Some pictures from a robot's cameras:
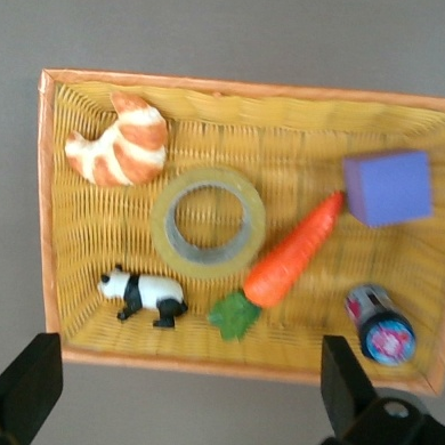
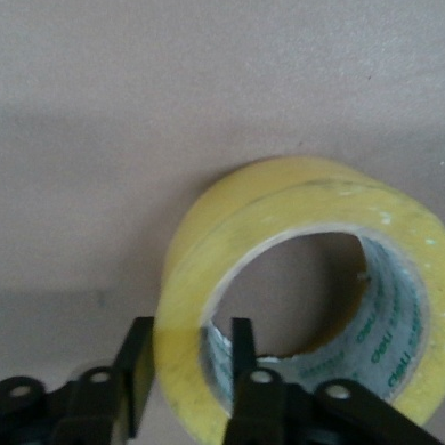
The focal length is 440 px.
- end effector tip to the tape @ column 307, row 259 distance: 63 mm
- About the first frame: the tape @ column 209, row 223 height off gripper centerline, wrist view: up 4 mm
